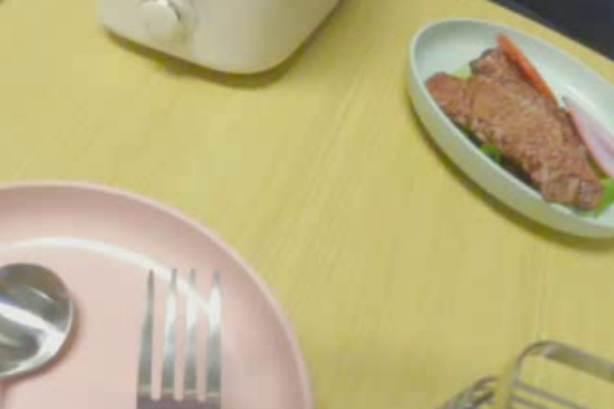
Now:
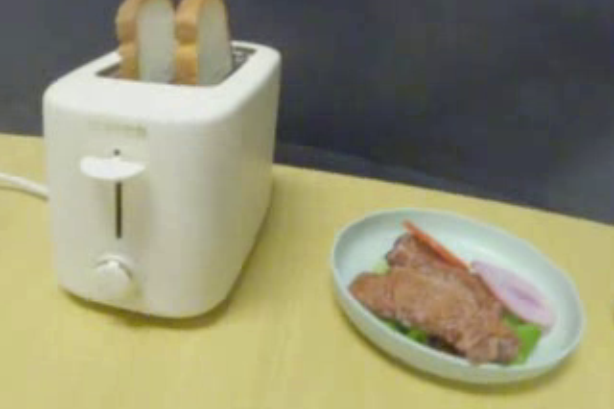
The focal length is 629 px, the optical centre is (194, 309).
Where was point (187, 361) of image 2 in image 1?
[226, 120]
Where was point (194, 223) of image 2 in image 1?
out of view
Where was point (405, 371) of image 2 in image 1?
[468, 187]
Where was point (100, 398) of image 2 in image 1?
[118, 152]
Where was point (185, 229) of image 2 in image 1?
out of view
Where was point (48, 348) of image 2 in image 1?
[73, 93]
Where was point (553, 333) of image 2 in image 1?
out of view
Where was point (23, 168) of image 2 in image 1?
out of view
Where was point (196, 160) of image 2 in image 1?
out of view
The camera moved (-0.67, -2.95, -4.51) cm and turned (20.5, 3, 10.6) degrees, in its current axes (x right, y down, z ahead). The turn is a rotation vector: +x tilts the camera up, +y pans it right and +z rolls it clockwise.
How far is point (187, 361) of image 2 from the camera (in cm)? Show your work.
In image 1: (226, 120)
Lens distortion: too large to triangulate
Depth by eye ≈ 40.7 cm
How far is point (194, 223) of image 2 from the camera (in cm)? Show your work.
In image 1: out of view, so can't triangulate
Depth by eye ≈ 38.0 cm
